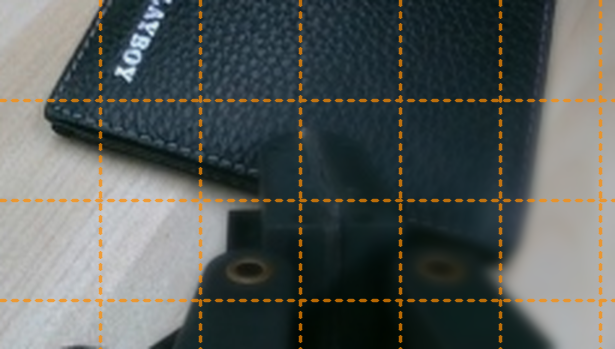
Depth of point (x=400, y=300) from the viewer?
It's 0.068 m away.
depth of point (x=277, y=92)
Point (x=277, y=92) sits about 0.119 m away.
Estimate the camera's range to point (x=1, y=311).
About 0.103 m from the camera.
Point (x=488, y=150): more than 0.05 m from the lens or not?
Yep.
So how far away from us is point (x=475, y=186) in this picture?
Around 0.115 m.
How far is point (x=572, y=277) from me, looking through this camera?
The depth is 0.120 m.
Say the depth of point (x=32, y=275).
Close to 0.107 m.
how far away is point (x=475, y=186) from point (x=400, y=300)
0.054 m or so.
